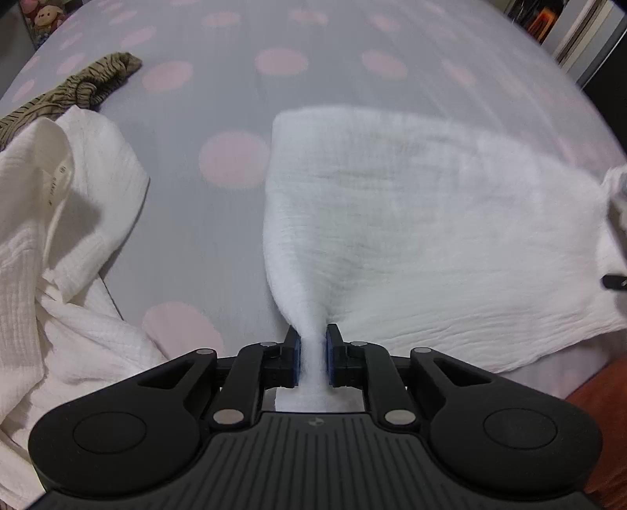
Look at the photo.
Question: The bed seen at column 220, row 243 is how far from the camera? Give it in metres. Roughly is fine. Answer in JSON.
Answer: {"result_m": 0.20}

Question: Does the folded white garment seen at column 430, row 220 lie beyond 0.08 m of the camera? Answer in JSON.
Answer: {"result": true}

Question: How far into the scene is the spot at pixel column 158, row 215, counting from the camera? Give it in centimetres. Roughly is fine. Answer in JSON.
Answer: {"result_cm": 21}

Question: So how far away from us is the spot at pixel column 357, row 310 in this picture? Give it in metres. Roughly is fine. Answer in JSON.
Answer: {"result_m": 0.18}

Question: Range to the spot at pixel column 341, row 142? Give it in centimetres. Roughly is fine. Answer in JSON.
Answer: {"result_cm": 22}

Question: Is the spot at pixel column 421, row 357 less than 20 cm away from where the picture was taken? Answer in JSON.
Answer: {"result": true}

